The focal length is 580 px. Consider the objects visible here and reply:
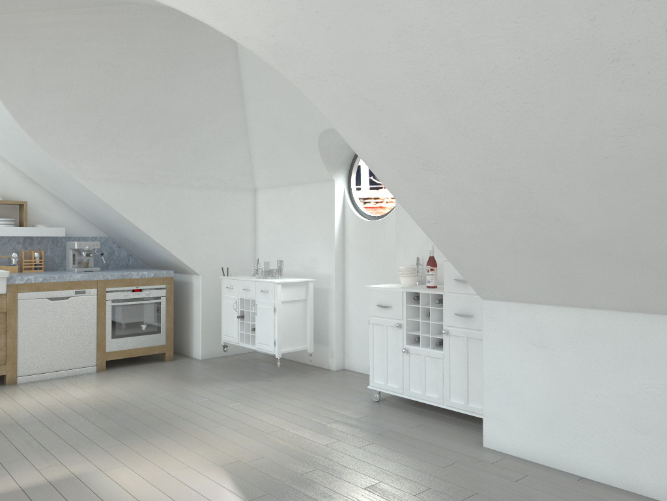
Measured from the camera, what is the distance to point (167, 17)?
4326 mm

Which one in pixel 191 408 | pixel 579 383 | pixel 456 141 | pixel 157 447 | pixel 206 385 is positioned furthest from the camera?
pixel 206 385

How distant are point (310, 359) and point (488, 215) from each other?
317 cm

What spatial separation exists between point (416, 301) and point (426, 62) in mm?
2564

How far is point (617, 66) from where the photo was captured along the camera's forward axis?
5.90 ft

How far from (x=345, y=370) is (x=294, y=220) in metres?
1.66

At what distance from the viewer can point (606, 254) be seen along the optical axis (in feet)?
8.61

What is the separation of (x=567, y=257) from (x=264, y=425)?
2.35 meters

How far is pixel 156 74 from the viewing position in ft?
15.8

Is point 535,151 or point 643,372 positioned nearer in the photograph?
point 535,151

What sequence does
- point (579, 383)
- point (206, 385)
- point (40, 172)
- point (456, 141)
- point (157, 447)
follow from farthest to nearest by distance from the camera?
point (40, 172)
point (206, 385)
point (157, 447)
point (579, 383)
point (456, 141)

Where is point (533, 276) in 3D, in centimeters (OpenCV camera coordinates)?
(107, 23, 308)

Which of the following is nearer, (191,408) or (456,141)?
(456,141)

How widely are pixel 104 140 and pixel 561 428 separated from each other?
14.5ft

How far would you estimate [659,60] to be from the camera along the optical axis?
1.72m

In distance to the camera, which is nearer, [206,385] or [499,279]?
[499,279]

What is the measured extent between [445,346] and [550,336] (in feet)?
3.02

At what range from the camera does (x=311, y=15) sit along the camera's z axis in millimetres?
2229

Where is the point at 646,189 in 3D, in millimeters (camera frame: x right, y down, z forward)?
(1181, -164, 2179)

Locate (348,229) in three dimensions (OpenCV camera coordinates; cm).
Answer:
(15, -3, 575)

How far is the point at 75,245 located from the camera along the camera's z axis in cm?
591

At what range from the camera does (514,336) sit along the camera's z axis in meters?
3.43

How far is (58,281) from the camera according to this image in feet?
17.8
